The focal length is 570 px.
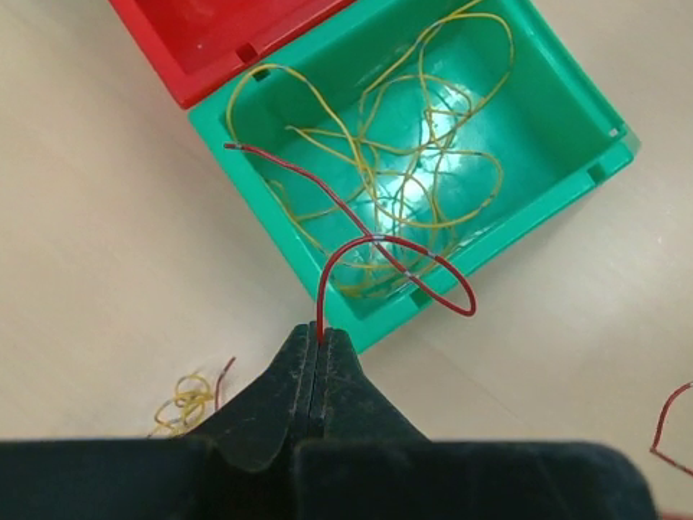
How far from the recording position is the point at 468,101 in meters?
0.311

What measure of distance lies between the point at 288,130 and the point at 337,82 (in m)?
0.034

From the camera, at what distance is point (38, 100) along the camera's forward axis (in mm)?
306

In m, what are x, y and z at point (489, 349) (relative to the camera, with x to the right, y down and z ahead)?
(0.075, 0.047, 0.297)

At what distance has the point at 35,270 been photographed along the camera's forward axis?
29.3cm

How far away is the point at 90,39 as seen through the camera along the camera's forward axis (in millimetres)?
312

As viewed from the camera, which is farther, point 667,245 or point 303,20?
point 667,245

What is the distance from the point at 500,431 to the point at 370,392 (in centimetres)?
21.9

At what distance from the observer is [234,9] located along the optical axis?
1.032 feet

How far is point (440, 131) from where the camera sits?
1.015ft

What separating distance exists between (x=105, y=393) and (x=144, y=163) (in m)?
0.123

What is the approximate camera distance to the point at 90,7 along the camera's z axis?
1.033 ft

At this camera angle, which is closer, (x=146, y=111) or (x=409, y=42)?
(x=409, y=42)

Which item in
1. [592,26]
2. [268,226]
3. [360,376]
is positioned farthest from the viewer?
[592,26]

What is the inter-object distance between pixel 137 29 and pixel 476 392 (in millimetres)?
233

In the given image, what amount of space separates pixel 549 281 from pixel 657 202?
0.077 metres

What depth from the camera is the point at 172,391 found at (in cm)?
28.7

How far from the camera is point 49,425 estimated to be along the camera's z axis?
282 millimetres

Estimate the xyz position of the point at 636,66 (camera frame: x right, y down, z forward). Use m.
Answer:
(0.165, -0.110, 0.323)

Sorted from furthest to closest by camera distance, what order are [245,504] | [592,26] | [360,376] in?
[592,26] → [360,376] → [245,504]

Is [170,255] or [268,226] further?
[170,255]

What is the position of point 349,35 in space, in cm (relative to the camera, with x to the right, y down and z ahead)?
(0.1, -9.6, 24.2)

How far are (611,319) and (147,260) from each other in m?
0.249
